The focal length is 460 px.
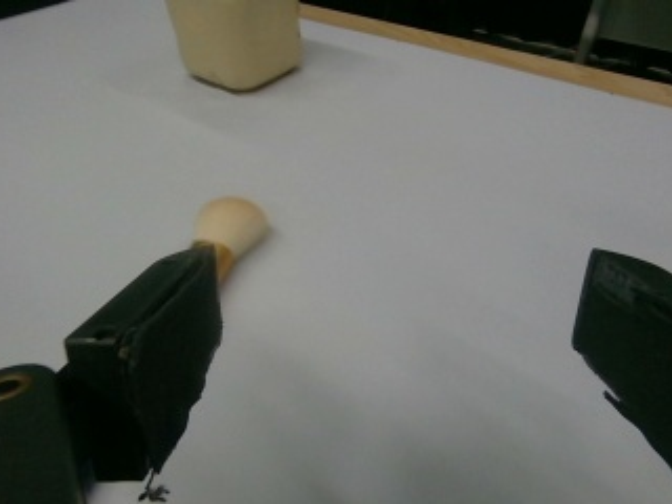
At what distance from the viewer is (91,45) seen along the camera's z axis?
0.460m

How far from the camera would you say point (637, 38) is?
4.559 feet

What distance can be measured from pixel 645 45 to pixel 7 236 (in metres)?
1.739

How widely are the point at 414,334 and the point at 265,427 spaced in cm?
7.3

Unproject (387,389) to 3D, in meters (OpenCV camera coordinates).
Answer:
(0.021, 0.055, 0.181)

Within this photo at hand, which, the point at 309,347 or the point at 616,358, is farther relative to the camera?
the point at 309,347

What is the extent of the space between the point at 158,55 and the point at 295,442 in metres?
0.400

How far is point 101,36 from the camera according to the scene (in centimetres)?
47.6

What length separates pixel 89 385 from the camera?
65 millimetres

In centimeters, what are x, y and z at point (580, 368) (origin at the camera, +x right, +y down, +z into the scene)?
(10.1, 4.8, 18.4)

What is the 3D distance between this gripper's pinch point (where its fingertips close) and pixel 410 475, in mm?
86

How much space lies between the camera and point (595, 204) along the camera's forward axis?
25.7 centimetres

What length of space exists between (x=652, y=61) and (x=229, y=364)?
6.194ft

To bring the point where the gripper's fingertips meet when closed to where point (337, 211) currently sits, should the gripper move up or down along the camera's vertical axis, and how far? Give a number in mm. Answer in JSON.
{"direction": "up", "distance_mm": 30}

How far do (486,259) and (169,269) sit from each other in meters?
0.181

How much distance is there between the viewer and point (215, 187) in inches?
11.03

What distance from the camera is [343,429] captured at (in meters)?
0.170

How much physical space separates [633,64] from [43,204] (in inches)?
76.63

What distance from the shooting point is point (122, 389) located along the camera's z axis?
64 mm

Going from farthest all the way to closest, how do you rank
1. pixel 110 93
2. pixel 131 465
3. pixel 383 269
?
pixel 110 93 > pixel 383 269 > pixel 131 465

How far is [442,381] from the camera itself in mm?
183

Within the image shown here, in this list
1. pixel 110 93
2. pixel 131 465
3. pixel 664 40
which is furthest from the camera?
pixel 664 40

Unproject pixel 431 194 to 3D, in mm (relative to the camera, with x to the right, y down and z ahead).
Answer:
(57, -34, 269)

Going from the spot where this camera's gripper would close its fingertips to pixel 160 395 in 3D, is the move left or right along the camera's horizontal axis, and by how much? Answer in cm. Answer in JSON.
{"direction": "left", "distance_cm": 4.0}

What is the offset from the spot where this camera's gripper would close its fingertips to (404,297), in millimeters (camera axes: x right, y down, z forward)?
(19, 15, 102)

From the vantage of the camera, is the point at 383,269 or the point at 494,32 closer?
the point at 383,269
